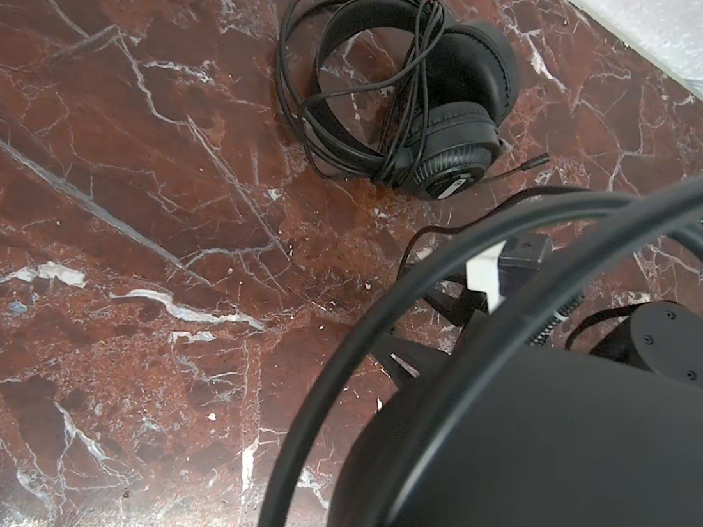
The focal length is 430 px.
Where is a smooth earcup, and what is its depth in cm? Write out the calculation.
Location: (471, 62)
Endpoints: (429, 53), (519, 83)
Span in pixels = √((519 - 429)² + (83 - 53)²) = 95 px
True span ≈ 8.6 cm
Distance = focal length · true span / span in pixels = 430 · 8.6 / 95 = 38.9 cm
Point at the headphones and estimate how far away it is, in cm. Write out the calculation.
Location: (432, 155)
Endpoints: (283, 118), (510, 46)
Span in pixels = √((510 - 283)² + (118 - 46)²) = 238 px
True span ≈ 21.2 cm
Distance = focal length · true span / span in pixels = 430 · 21.2 / 238 = 38.3 cm
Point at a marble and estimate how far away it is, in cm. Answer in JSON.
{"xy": [49, 272], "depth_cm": 32.6}
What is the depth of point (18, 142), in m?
0.32
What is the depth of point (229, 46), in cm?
38.4
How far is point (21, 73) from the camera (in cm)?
32.1
